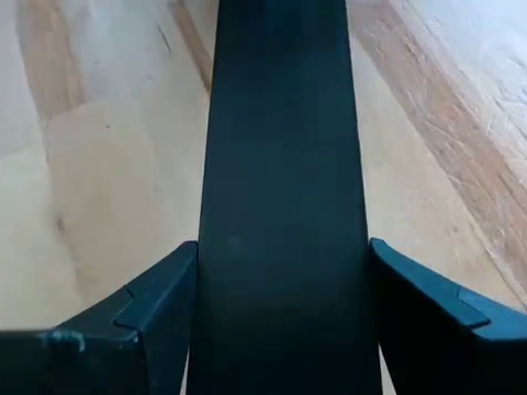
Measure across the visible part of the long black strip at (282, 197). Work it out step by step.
True span ≈ 4.5 cm
Endpoints: (203, 197), (362, 197)
Span in the image = 362 − 203 = 159 px
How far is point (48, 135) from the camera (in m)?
0.189
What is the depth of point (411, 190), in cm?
16.7
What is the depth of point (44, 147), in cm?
18.6
